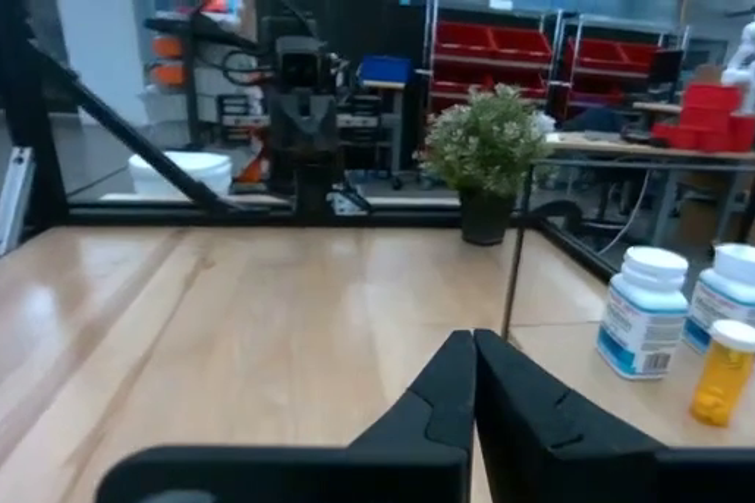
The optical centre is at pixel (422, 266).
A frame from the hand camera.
Measured from the camera, what are the coordinates of the white bottle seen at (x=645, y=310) along x right, y down, z forward? Please use inches.
(5.6, 1.1, 12.1)
